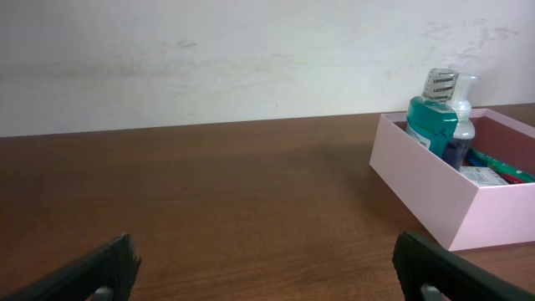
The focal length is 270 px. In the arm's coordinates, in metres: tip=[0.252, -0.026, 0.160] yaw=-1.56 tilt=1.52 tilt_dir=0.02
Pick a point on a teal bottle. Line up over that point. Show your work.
Teal bottle: pixel (432, 125)
Spot straight below the gripper: below the picture
Error right in the picture ≈ 0.201 m
Error up in the picture ≈ 0.240 m
Picture right, in the arm's axes = (cos(yaw), sin(yaw)) = (cos(-1.56), sin(-1.56)) = (0.011, -1.000)
Picture up, in the arm's axes = (-sin(yaw), cos(yaw)) = (1.000, 0.011)
Move = error right · picture right + error up · picture up = 0.201 · (0.011, -1.000) + 0.240 · (1.000, 0.011) = (0.242, -0.198) m
Target = tip + move = (0.252, -0.026) + (0.242, -0.198) = (0.494, -0.224) m
Length of the move = √(0.242² + (-0.198)²) = 0.313 m
Already lined up (within 0.02 m)? 0.313 ≥ 0.02, so no
